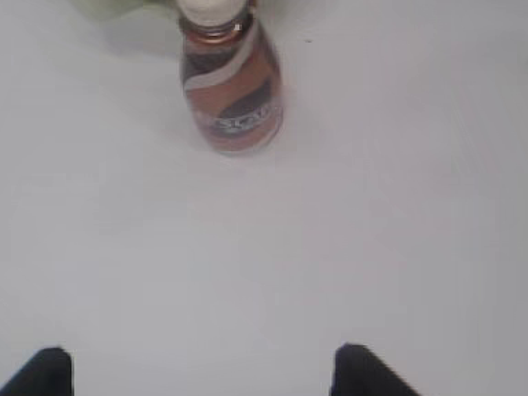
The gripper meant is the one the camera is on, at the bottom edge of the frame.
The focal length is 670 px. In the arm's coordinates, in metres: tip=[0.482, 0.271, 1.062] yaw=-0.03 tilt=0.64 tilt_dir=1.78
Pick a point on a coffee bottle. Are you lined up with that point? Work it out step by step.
Coffee bottle: at (231, 74)
Going straight down, the gripper lands at: (276, 391)
Error right in the image ≈ -0.015 m
Error up in the image ≈ 0.157 m
Image right, in the arm's axes = (cos(yaw), sin(yaw)) = (cos(-0.03), sin(-0.03)) = (1.000, -0.030)
Image up, in the arm's axes = (-sin(yaw), cos(yaw)) = (0.030, 1.000)
Move = error right × image right + error up × image up = -0.015 × (1.000, -0.030) + 0.157 × (0.030, 1.000) = (-0.010, 0.157) m
New position = tip + move = (0.482, 0.271) + (-0.010, 0.157) = (0.472, 0.428) m
Distance to move = √((-0.010)² + 0.157²) = 0.157 m
Lined up (within 0.02 m)? 0.157 ≥ 0.02, so no
